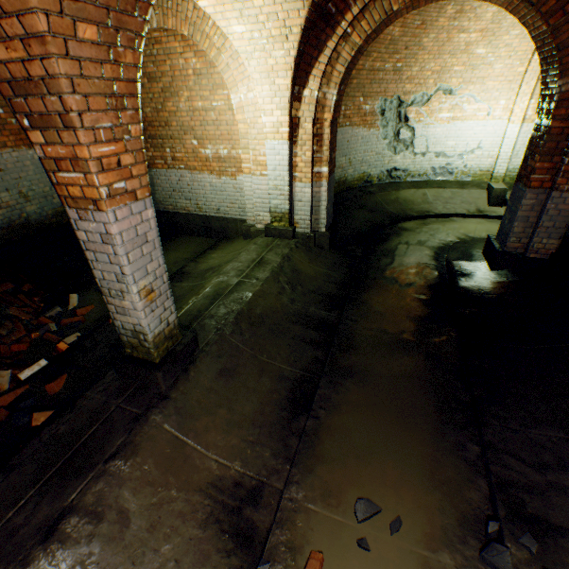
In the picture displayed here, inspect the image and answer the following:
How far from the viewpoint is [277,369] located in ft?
12.0

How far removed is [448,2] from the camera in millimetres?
6179

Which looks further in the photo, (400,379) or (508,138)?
(508,138)

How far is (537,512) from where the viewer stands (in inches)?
94.3

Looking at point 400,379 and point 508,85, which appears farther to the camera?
point 508,85

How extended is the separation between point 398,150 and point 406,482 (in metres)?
8.77

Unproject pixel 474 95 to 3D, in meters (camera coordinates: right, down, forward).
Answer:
(5.17, -5.14, 8.15)

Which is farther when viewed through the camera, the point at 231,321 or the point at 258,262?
the point at 258,262

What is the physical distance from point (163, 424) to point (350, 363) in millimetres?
2291

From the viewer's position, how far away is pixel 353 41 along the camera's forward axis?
4.56 metres

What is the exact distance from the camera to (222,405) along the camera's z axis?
3158 millimetres

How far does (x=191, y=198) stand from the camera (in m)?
7.40

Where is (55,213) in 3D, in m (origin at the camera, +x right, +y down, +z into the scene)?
(-5.06, -1.58, 6.60)

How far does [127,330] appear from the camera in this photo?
9.67ft

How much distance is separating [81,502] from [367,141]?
30.0ft

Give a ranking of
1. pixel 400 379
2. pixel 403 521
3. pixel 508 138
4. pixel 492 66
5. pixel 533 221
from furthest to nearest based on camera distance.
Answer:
pixel 508 138 > pixel 492 66 > pixel 533 221 > pixel 400 379 > pixel 403 521

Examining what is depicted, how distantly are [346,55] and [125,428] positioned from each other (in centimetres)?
578

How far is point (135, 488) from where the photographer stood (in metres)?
2.41

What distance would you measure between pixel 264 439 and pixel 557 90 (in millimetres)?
5815

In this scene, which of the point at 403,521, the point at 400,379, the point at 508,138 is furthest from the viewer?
the point at 508,138

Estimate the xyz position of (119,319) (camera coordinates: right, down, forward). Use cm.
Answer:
(-159, 34, 290)

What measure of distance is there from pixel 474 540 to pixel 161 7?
8.26 meters

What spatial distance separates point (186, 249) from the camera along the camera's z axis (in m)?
7.17
